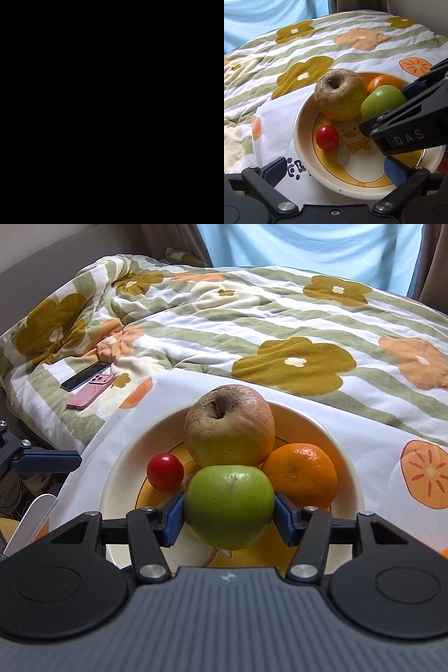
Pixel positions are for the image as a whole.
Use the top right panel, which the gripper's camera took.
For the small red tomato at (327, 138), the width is 3.0 cm.
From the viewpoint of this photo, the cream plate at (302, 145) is 19.9 cm away.
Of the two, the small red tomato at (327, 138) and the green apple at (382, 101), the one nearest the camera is the green apple.
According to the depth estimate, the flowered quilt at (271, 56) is 81.9 cm from the camera.
